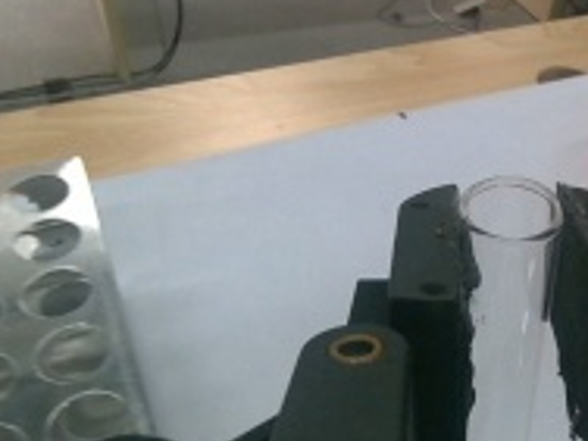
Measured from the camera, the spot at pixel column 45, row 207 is 24.3 centimetres away.
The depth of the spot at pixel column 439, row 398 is 8.2 centimetres.
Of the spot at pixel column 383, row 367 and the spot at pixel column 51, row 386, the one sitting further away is the spot at pixel column 51, row 386.
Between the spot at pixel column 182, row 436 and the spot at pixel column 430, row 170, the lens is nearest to the spot at pixel column 182, row 436.
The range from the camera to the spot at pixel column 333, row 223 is 33.8 centimetres.
